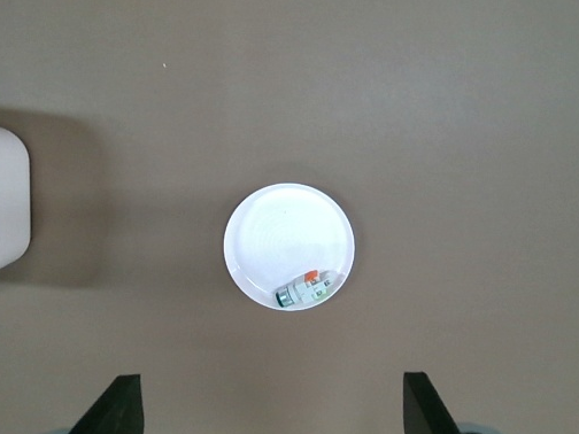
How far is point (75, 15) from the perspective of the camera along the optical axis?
610 millimetres

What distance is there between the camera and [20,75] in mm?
628

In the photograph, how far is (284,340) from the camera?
0.668 meters

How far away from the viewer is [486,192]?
612mm

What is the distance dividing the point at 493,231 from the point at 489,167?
3.60 inches

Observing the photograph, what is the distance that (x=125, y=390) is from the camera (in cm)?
13.8

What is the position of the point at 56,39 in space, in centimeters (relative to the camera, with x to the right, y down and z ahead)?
(-31.9, -24.4, 61.7)

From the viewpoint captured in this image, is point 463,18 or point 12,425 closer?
point 463,18

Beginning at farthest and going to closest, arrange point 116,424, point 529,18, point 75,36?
point 75,36
point 529,18
point 116,424

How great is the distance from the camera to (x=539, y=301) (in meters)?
0.633

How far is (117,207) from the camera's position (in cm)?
65.1

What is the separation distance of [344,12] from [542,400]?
0.638 meters

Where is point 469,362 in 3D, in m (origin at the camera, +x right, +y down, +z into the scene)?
(0.270, 0.219, 0.655)

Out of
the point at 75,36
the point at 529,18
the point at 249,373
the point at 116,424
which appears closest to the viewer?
the point at 116,424

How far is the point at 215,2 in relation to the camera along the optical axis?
1.951ft

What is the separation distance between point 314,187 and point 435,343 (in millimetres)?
296

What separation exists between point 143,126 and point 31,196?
199 mm

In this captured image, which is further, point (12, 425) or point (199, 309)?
point (12, 425)

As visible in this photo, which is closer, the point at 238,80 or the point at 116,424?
the point at 116,424

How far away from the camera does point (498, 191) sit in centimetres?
61.1

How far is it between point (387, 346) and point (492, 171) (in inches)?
11.58

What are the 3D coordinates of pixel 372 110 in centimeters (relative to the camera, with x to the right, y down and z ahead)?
(11.4, -14.5, 60.4)

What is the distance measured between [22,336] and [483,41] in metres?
0.799
